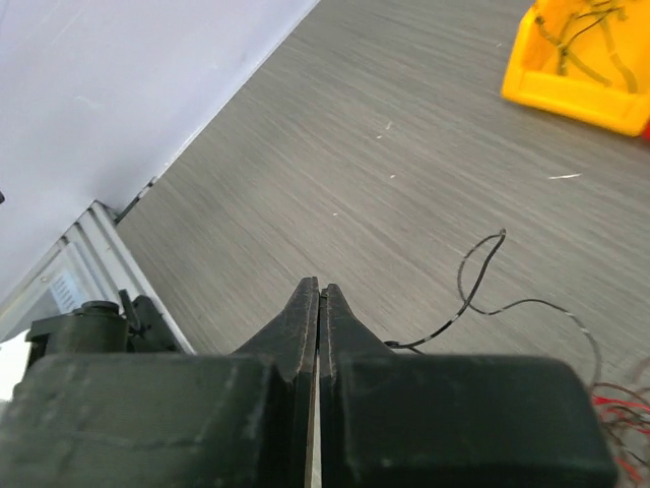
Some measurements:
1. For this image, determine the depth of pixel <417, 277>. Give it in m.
About 0.371 metres from the camera.
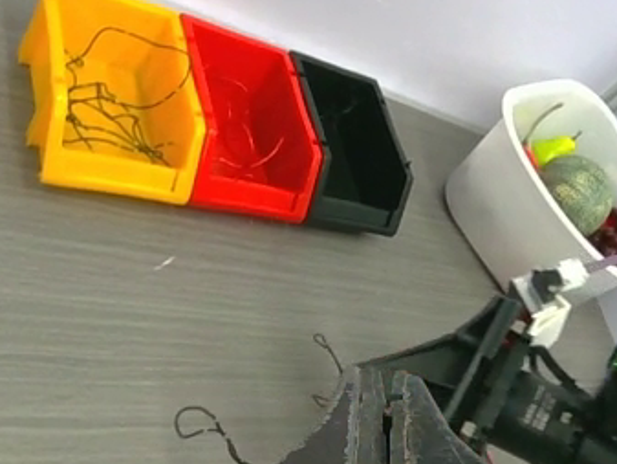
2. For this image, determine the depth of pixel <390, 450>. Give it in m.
About 0.096 metres from the camera.
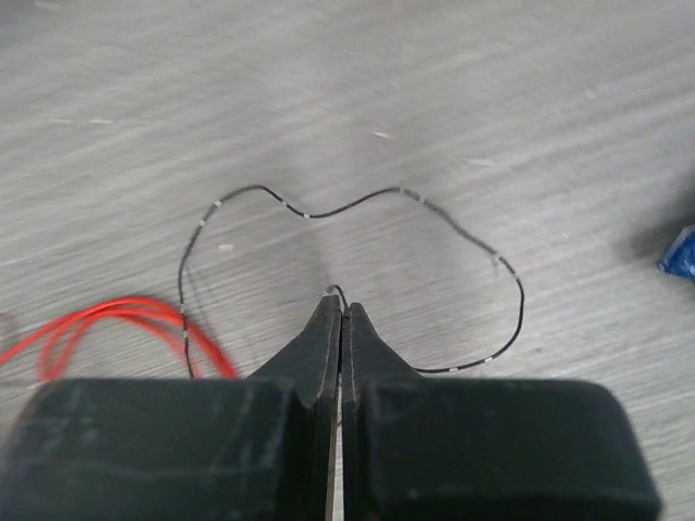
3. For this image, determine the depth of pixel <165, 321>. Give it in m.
About 0.218 metres from the camera.
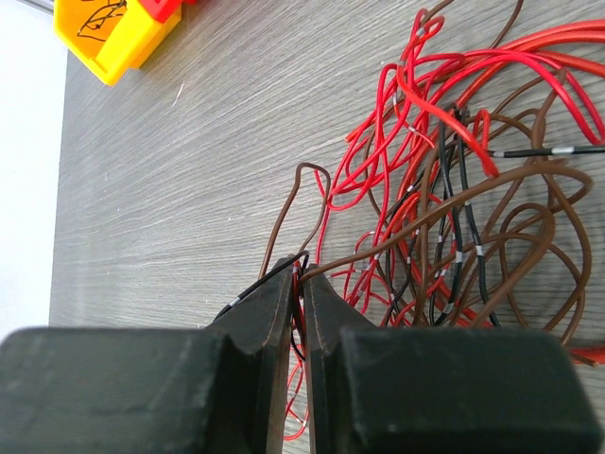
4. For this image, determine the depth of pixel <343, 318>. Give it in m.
About 0.089 metres from the camera.
